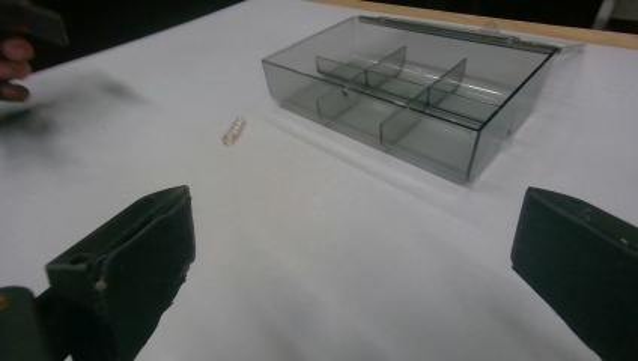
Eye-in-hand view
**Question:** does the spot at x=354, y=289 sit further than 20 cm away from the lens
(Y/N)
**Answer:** N

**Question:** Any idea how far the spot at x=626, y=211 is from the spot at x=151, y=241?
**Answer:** Approximately 23.1 cm

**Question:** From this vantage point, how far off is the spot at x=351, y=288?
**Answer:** Approximately 16.3 cm

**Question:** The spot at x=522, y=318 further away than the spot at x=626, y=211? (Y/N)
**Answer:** N

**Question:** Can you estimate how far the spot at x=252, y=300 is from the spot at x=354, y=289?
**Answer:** Approximately 5.2 cm

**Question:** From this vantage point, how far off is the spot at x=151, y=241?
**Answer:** Approximately 6.7 cm

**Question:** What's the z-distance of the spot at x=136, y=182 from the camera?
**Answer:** Approximately 24.3 cm

